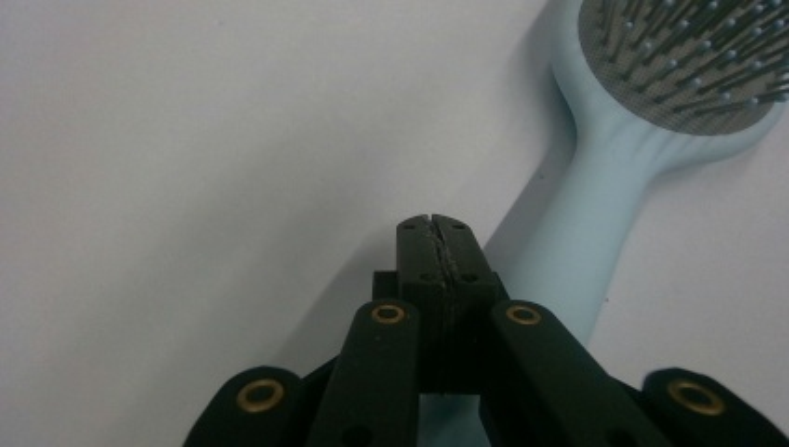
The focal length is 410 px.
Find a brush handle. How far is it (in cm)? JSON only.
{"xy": [557, 276], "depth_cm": 10.6}
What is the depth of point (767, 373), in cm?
11.1
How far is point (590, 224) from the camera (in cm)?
11.4
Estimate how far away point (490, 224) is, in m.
0.124
